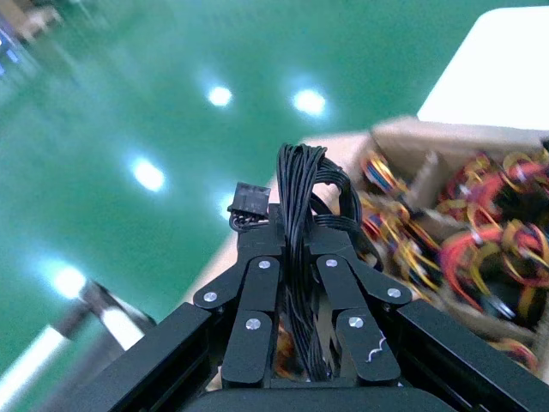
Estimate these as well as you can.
how far away is the surface at 316,73 from the camera in this shot
(Unit: cm) Just the number.
229
The surface at 319,113 — depth (cm)? Just the number.
206
For the log: distance between the surface at 358,34 and the surface at 316,73 (cm)? Just the number.
40
What's the camera depth reading for the surface at 334,27 (cm)? Just the number.
253
What's the z-distance of the surface at 420,277 from the camera (cm)? Just the number.
37
When you look at this picture and think about how far things are from the camera, which would you say is nearer, the surface at 379,144 or the surface at 360,39?
surface at 379,144
What's the distance between the surface at 420,277 and the surface at 379,144 (cm)? Just the number.
22
Tell me how far into the scene the surface at 358,34 sits, measured from the camera. (Unit: cm) Just the number.
238
